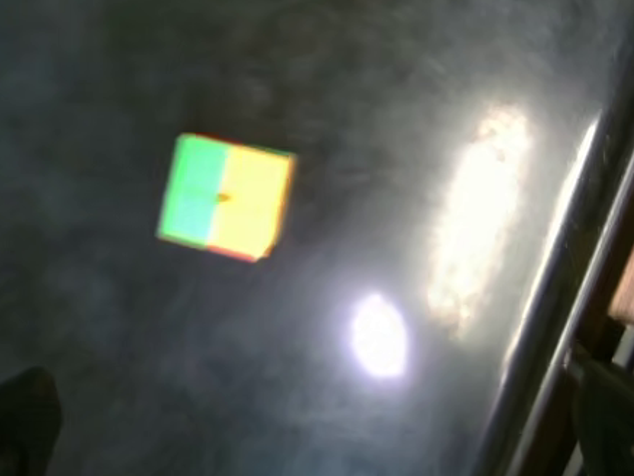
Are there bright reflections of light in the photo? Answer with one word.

Yes

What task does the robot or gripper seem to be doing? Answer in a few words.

Reaching for a small object

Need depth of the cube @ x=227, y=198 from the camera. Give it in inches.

Judging by eye, the cube @ x=227, y=198 is 8.8 inches from the camera.

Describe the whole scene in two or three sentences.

A small block with a green half and a yellow-orange half sits on a dark, shiny surface. Bright light reflects off the surface, and a shiny edge runs along the right side. Dark gripper tips show at the lower left and lower right, and the picture is rather blurry.

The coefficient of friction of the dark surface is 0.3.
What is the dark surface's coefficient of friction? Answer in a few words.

0.3

